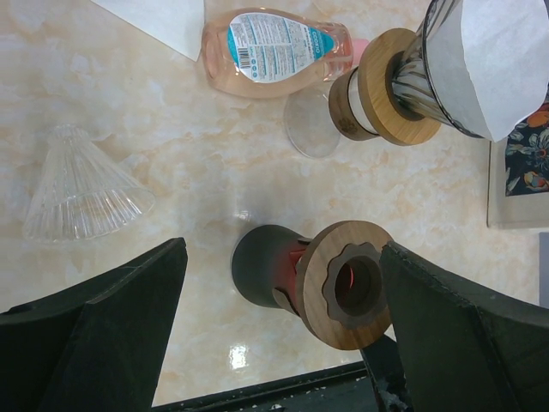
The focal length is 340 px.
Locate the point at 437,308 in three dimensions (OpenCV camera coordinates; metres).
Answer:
(0.044, 0.028, 0.093)

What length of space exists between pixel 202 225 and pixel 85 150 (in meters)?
0.127

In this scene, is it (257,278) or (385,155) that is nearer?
(257,278)

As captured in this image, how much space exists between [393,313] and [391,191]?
1.218 feet

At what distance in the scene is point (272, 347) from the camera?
38.3 cm

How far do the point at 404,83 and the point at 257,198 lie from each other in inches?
7.51

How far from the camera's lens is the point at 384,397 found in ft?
0.831

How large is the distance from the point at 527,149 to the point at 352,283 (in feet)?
1.532

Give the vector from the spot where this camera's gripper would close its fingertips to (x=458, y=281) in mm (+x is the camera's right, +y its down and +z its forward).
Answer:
(51, 3, -54)

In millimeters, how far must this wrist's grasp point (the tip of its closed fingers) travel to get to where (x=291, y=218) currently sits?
249

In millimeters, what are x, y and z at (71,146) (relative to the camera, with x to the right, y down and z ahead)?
(-181, -53, 290)

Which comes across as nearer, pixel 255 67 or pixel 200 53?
pixel 255 67

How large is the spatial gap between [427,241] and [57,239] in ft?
1.561

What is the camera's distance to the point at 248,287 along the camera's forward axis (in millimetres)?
341

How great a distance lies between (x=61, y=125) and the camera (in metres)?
0.290

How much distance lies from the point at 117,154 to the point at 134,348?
10.03 inches

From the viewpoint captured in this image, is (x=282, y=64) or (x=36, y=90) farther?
(x=282, y=64)

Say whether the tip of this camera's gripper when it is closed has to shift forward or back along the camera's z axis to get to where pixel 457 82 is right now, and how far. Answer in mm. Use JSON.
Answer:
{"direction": "forward", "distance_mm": 54}

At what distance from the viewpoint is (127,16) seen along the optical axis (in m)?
0.314

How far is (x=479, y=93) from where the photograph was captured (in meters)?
0.200

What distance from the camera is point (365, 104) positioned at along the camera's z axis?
0.272m

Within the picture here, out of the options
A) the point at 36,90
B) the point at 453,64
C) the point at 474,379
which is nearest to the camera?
the point at 474,379

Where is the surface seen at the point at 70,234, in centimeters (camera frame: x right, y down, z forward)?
(-18.3, 2.5, 29.2)

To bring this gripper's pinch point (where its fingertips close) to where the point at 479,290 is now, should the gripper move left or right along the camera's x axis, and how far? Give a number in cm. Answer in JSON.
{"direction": "right", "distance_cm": 5.3}

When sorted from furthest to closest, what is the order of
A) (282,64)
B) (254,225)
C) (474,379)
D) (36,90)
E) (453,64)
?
(254,225)
(282,64)
(36,90)
(453,64)
(474,379)

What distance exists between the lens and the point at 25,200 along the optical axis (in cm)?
27.8

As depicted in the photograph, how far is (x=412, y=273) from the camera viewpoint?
0.365 feet
